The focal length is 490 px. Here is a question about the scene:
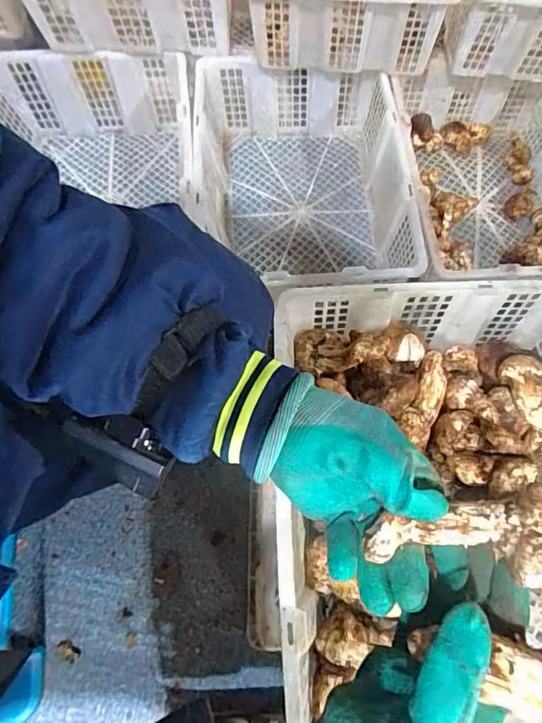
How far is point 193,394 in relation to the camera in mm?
289

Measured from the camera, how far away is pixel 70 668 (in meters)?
0.712

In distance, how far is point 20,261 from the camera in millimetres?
288

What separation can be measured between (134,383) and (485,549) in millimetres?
235

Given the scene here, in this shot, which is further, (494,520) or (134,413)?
(134,413)

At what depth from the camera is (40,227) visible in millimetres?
286

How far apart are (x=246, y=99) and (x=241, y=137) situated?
8.0 cm

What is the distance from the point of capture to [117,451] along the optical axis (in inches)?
12.65

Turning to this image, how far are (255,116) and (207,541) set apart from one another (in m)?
0.772

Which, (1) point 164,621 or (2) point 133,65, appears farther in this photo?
(2) point 133,65

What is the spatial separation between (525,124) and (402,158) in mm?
375

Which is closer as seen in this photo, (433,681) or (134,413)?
(433,681)

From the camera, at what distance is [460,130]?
92.5 centimetres

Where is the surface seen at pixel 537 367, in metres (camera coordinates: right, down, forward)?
(0.290, 0.006, 0.493)

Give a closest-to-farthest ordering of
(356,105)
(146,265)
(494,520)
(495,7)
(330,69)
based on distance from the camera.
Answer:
1. (494,520)
2. (146,265)
3. (495,7)
4. (330,69)
5. (356,105)

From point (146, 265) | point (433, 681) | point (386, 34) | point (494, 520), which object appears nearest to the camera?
point (433, 681)

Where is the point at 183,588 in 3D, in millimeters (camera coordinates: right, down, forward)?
(-116, 314, 736)

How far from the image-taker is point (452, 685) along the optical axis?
0.234m

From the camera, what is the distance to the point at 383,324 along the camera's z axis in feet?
1.804

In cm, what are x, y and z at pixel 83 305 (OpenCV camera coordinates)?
(-10.4, -3.4, 29.4)

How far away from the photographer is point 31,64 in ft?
2.816

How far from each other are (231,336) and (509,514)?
188mm

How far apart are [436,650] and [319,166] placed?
2.929ft
